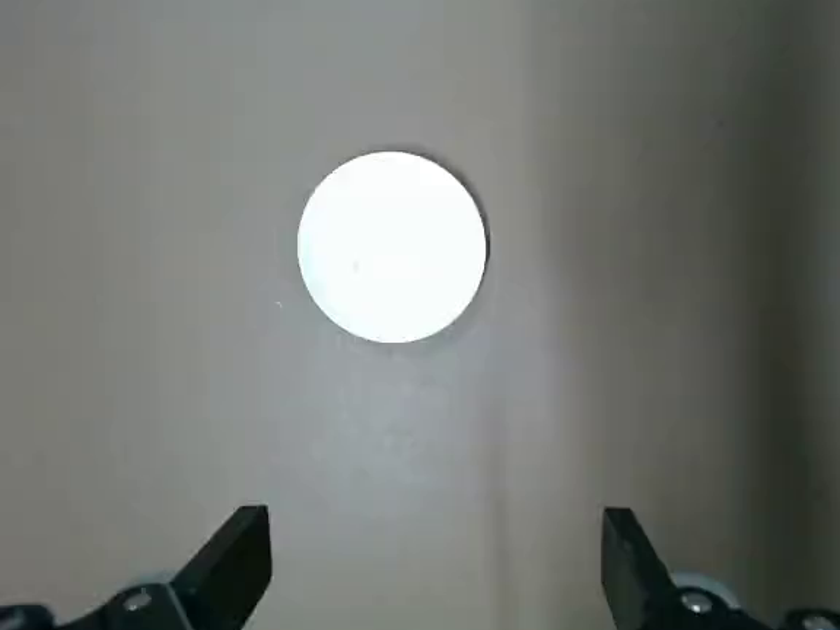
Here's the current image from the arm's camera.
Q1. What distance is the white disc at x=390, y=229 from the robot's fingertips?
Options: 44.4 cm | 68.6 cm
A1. 44.4 cm

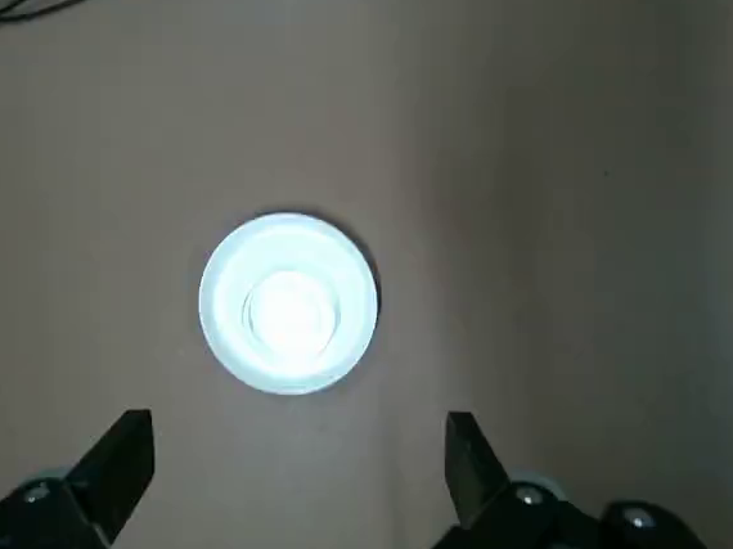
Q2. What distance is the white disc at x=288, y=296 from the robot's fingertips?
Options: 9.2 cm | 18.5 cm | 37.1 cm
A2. 37.1 cm

